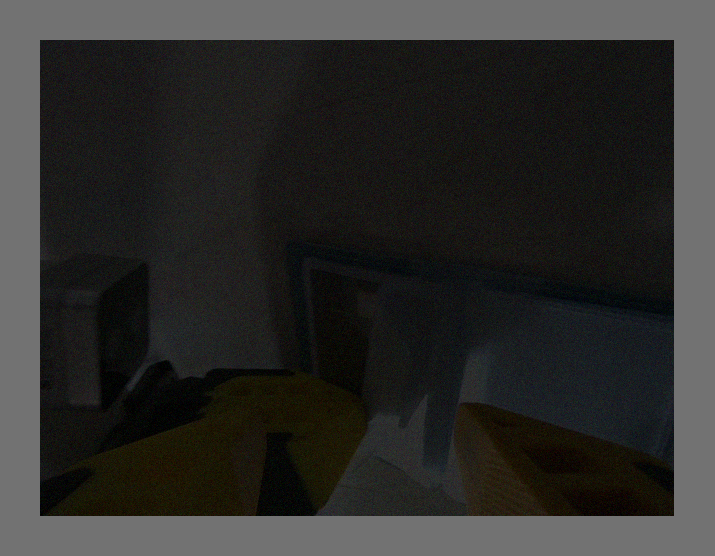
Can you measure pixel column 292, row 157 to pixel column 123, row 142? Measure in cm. 12.1 centimeters
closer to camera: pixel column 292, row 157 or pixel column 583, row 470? Pixel column 583, row 470
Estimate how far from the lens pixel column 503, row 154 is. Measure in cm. 11.6 centimeters
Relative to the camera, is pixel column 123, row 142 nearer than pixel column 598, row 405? No
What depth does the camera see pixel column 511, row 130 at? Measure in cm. 11.3 centimeters
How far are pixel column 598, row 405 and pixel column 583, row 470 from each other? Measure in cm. 6.3 centimeters
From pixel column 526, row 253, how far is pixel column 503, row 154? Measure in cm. 3.1 centimeters
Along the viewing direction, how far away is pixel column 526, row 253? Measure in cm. 12.2 centimeters
